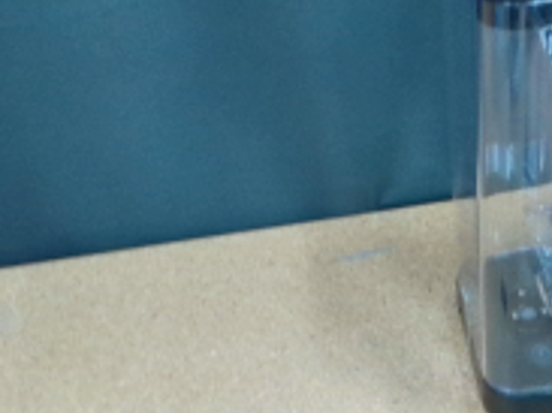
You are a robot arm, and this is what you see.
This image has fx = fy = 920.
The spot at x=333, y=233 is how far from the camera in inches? 27.7
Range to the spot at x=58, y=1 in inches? 24.1
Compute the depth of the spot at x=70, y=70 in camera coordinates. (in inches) 25.4
